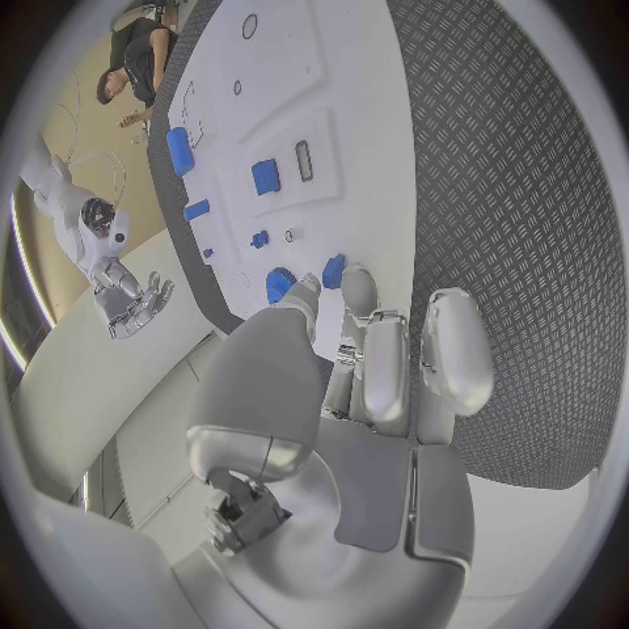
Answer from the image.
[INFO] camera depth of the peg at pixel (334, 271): 14 centimetres
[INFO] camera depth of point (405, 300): 13 centimetres
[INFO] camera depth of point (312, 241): 16 centimetres
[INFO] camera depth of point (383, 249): 12 centimetres
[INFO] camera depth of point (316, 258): 17 centimetres
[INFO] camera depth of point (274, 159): 13 centimetres
